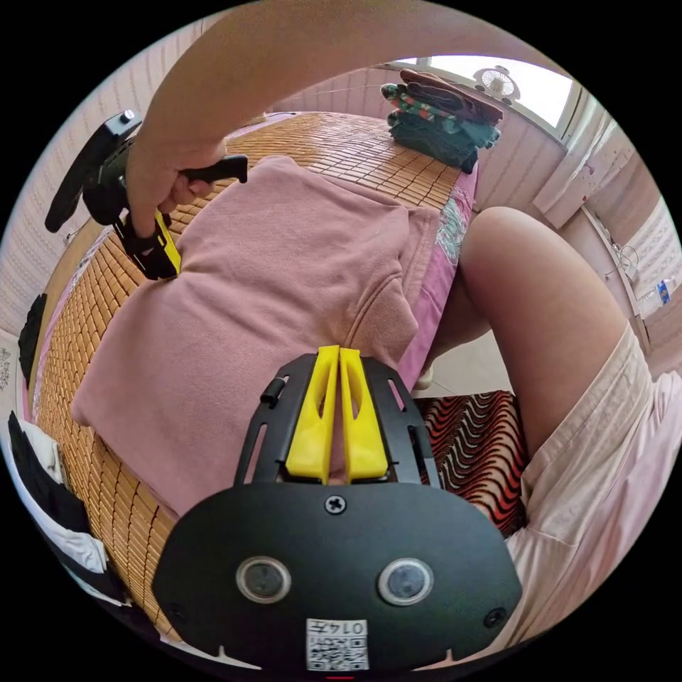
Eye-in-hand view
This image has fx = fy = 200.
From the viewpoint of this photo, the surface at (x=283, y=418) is 8 centimeters away.
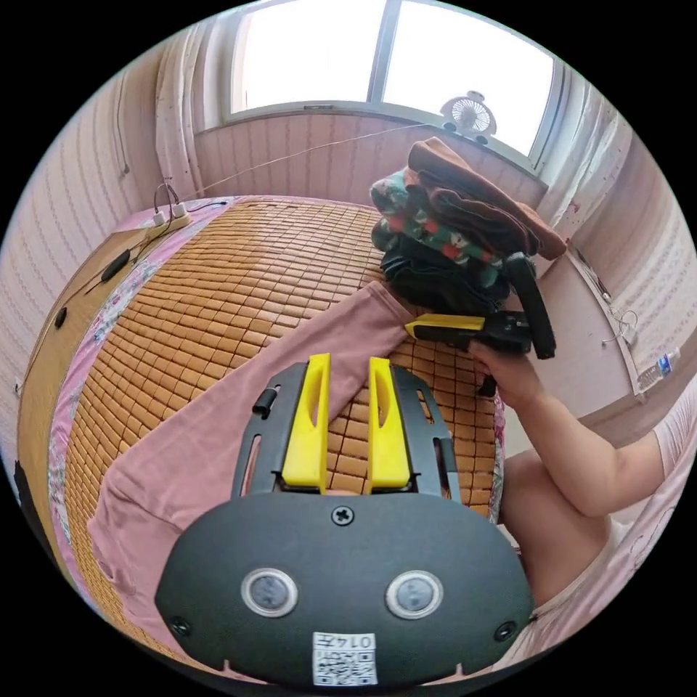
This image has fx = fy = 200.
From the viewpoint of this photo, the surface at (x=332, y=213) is 52 centimeters away.
